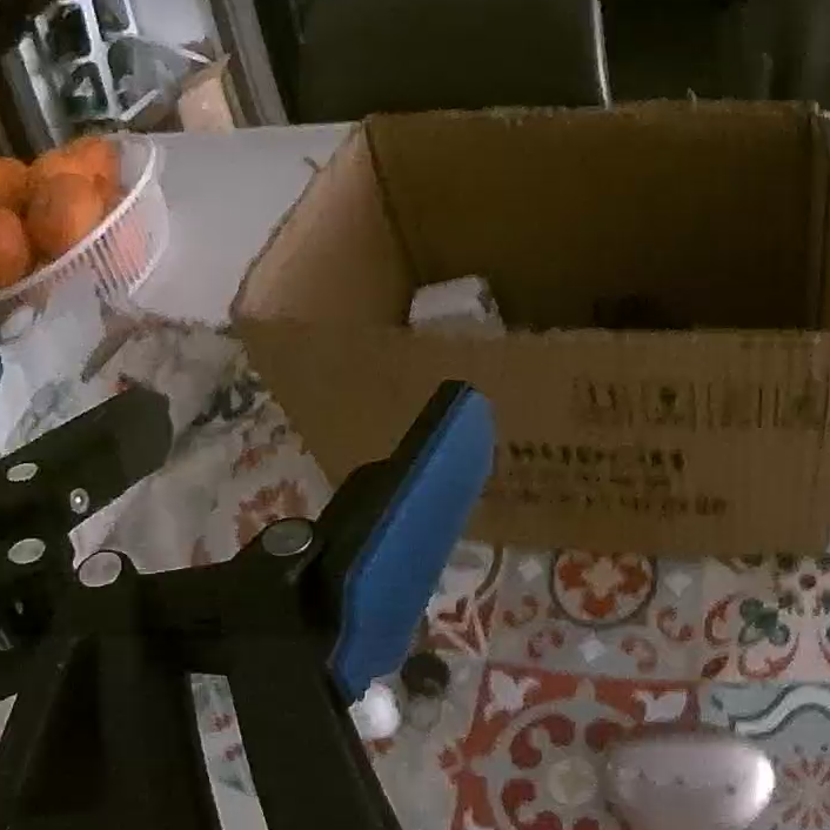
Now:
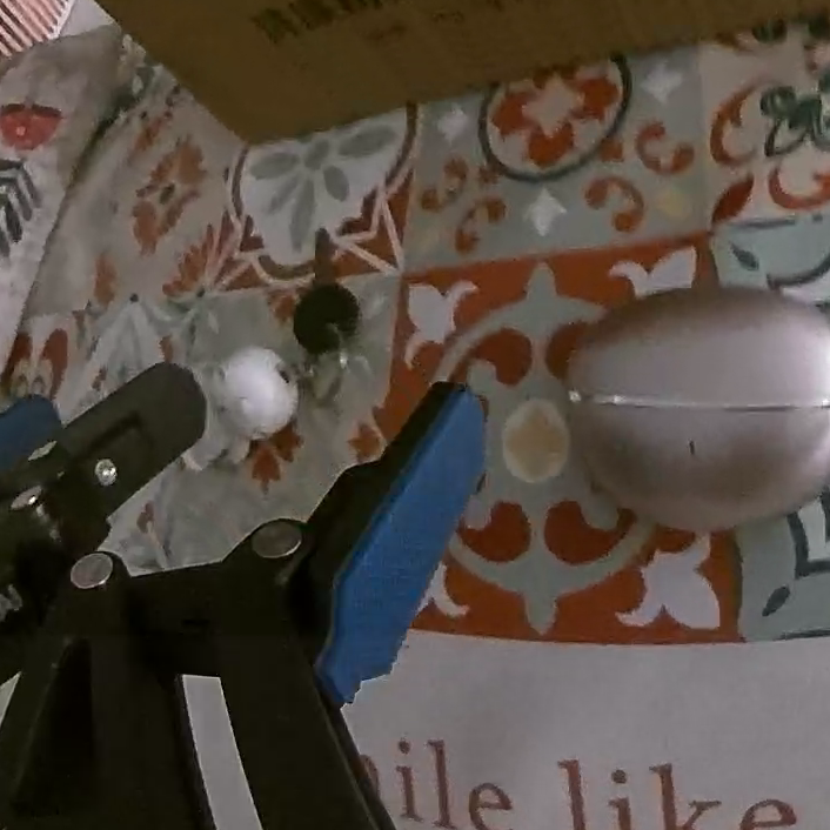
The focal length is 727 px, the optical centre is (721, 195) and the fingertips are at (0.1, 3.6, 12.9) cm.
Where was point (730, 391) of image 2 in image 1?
[702, 778]
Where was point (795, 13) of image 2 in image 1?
[771, 552]
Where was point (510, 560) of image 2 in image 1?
out of view
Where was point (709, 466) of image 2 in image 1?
[685, 812]
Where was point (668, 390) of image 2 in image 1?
[659, 769]
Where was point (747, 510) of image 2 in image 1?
out of view
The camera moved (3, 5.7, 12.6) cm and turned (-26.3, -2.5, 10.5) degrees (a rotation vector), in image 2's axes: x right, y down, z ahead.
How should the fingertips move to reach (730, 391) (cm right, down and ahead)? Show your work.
Same point in image 1: (702, 778)
Lens distortion: too large to triangulate
Depth ≈ 13.2 cm
Right of the camera = (x − centre x) × depth / focal length = (730 − 721) × 13.2 / 727 = 0.2 cm
Down from the camera = (y − centre y) × depth / focal length = (391 − 195) × 13.2 / 727 = 3.6 cm
Offset = (right, down, depth) − fingertips = (0.2, 3.6, 13.2) − (0.1, 3.6, 12.9) = (0.1, 0.0, 0.3) cm
Between the fingers? yes
